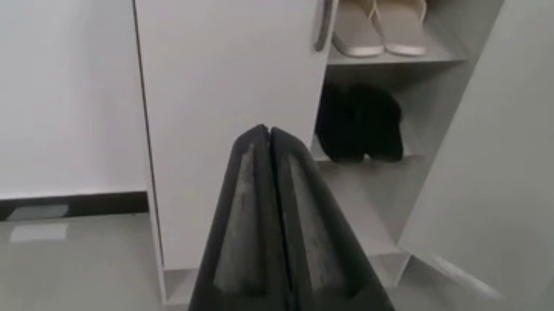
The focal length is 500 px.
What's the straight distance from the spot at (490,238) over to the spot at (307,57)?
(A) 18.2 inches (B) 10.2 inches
A
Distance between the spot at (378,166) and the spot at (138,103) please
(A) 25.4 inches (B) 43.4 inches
A
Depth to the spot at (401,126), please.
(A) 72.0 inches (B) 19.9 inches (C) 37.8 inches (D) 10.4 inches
C
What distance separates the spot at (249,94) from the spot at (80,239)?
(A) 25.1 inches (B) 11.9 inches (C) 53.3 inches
A
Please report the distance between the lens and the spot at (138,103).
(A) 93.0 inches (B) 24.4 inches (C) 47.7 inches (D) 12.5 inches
B
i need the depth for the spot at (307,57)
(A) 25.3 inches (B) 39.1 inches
A
